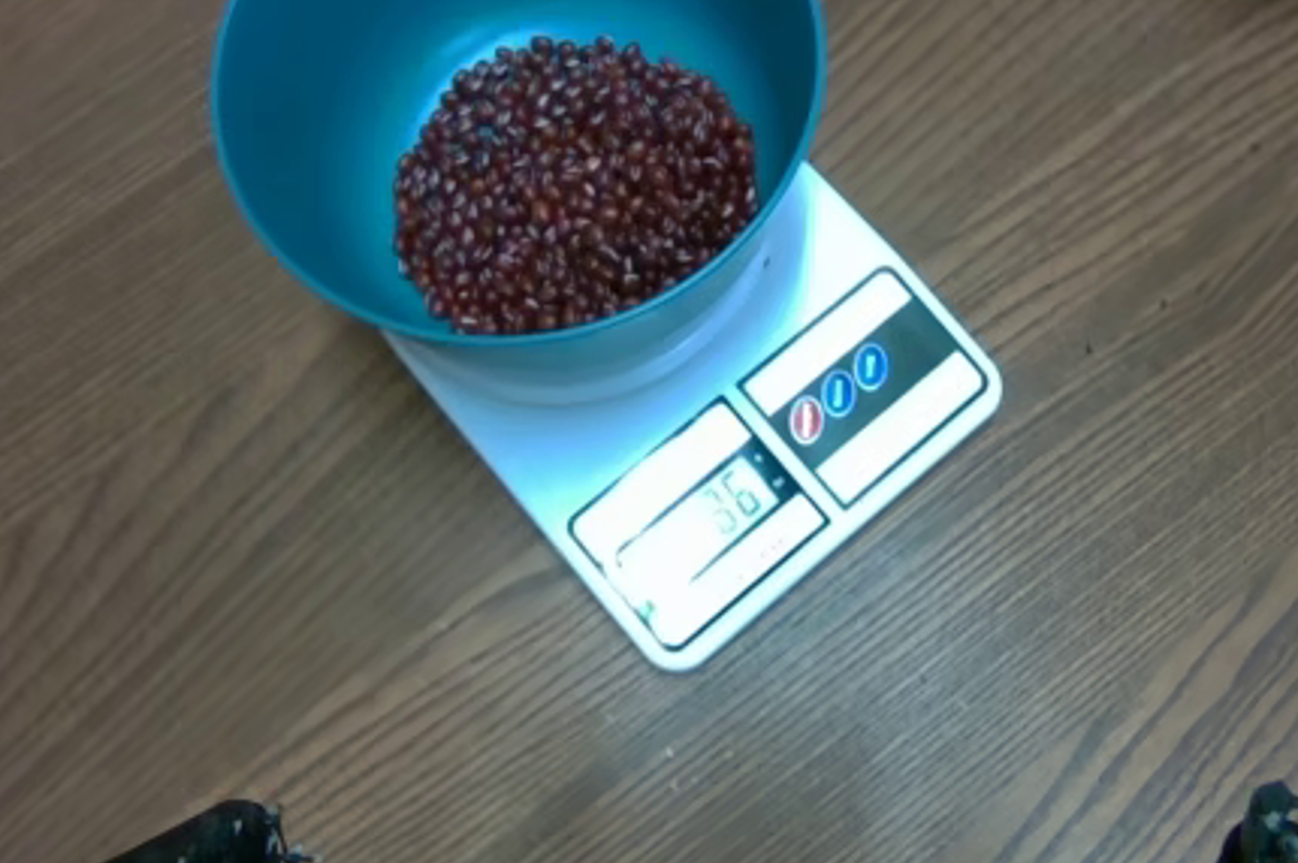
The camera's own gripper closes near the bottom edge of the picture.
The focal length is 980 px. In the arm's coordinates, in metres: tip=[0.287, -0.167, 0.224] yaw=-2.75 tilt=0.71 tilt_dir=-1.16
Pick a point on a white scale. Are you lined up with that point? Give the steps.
White scale: pixel (695, 469)
Spot straight below the gripper: (773, 794)
Error right in the picture ≈ -0.026 m
Error up in the picture ≈ 0.104 m
Picture right, in the arm's axes = (cos(yaw), sin(yaw)) = (cos(-2.75), sin(-2.75)) = (-0.924, -0.382)
Picture up, in the arm's axes = (-sin(yaw), cos(yaw)) = (0.382, -0.924)
Move = error right × picture right + error up × picture up = -0.026 × (-0.924, -0.382) + 0.104 × (0.382, -0.924) = (0.064, -0.086) m
Target = tip + move = (0.287, -0.167) + (0.064, -0.086) = (0.351, -0.253) m
Distance to move = √(0.064² + (-0.086)²) = 0.107 m
Lined up (within 0.02 m)? 0.107 ≥ 0.02, so no
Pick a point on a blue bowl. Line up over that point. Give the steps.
Blue bowl: pixel (348, 40)
Spot straight below the gripper: (773, 794)
Error right in the picture ≈ -0.135 m
Error up in the picture ≈ 0.229 m
Picture right, in the arm's axes = (cos(yaw), sin(yaw)) = (cos(-2.75), sin(-2.75)) = (-0.924, -0.382)
Picture up, in the arm's axes = (-sin(yaw), cos(yaw)) = (0.382, -0.924)
Move = error right × picture right + error up × picture up = -0.135 × (-0.924, -0.382) + 0.229 × (0.382, -0.924) = (0.212, -0.160) m
Target = tip + move = (0.287, -0.167) + (0.212, -0.160) = (0.499, -0.327) m
Distance to move = √(0.212² + (-0.160)²) = 0.266 m
Lined up before moving (within 0.02 m)? 0.266 ≥ 0.02, so no
